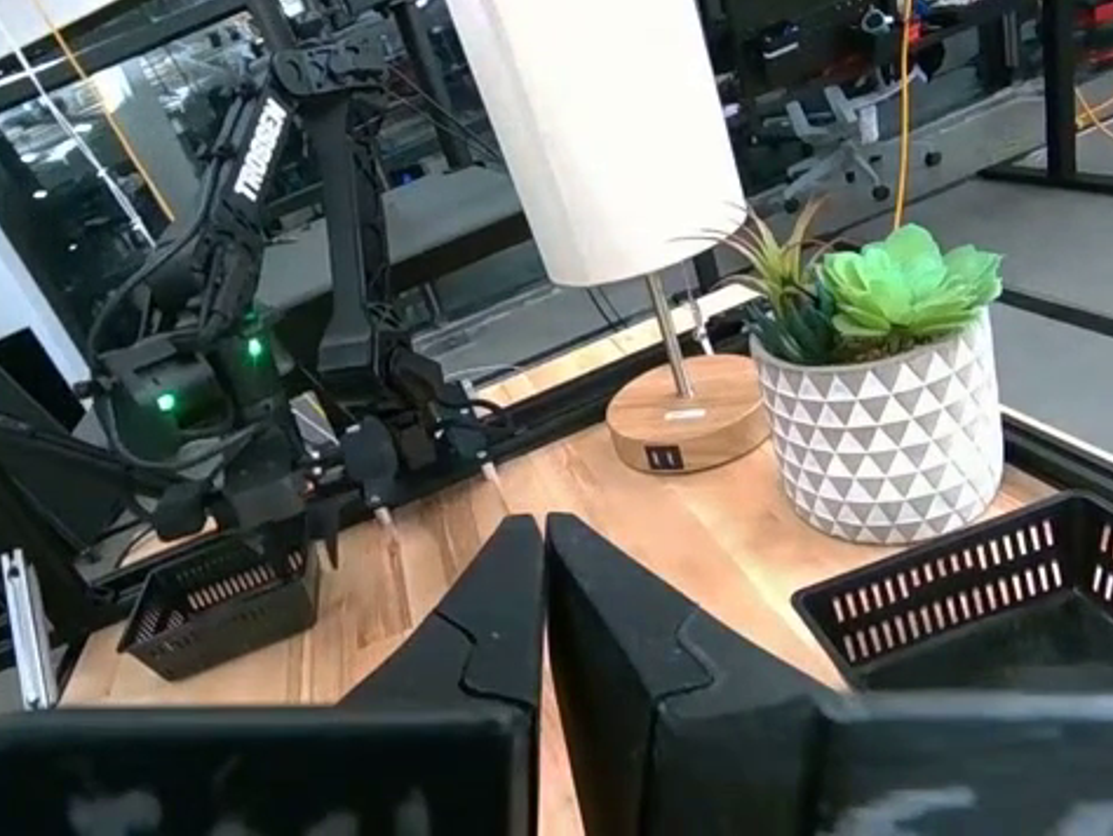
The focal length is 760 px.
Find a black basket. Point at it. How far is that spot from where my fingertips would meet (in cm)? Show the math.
Where the fingertips would meet: at (546, 543), depth ≈ 10.9 cm
Black basket: at (257, 609), depth ≈ 59.4 cm
Ahead = object depth - fingertip depth = 59.4 - 10.9 = 48.5 cm
Right of the fingertips ≈ -18.0 cm
Down from the fingertips ≈ 13.5 cm
Straight-line distance = √(ahead² + right² + down²) = √(48.5² + (-18.0)² + 13.5²) = 53.5 cm
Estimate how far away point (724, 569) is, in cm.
50.2
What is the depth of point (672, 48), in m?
0.464
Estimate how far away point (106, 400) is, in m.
0.492
